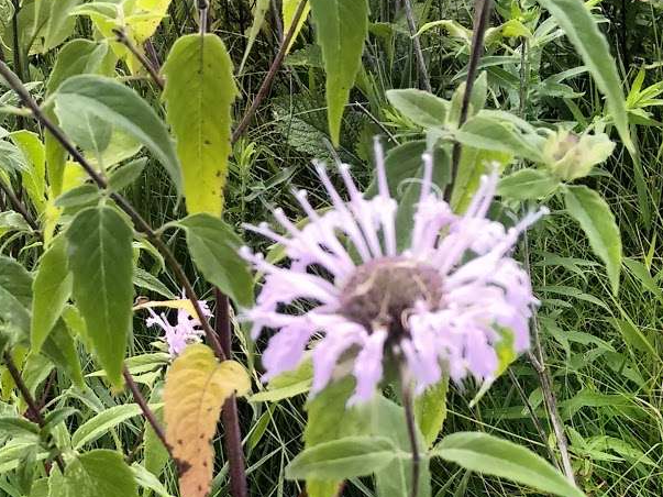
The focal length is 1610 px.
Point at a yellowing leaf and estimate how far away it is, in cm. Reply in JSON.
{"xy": [197, 423], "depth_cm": 38.9}
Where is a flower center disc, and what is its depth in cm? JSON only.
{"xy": [389, 294], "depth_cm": 32.7}
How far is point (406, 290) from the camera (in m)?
0.328
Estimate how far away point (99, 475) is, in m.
0.441
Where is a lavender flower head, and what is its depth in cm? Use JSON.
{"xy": [390, 288], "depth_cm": 32.8}
